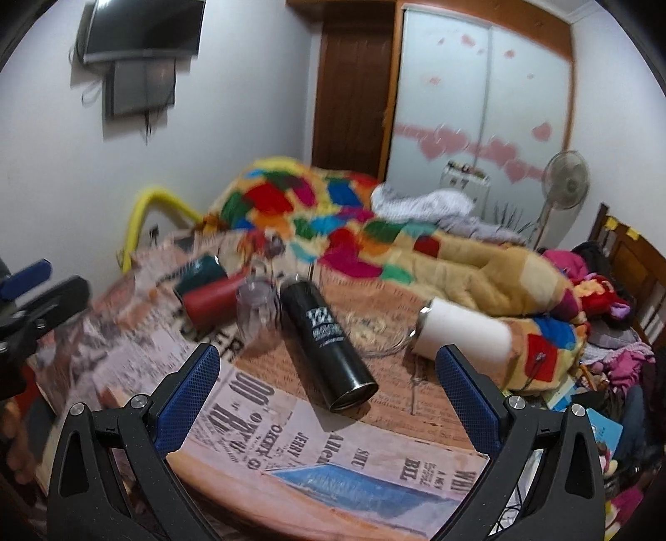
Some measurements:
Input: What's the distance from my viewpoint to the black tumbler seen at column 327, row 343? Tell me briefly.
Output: Approximately 0.293 meters.
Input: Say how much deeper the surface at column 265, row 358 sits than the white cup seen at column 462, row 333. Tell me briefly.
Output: Approximately 0.052 meters.
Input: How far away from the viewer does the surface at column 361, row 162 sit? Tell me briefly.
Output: Close to 2.626 meters.
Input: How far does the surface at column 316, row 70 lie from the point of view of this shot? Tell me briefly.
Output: About 2.187 meters.
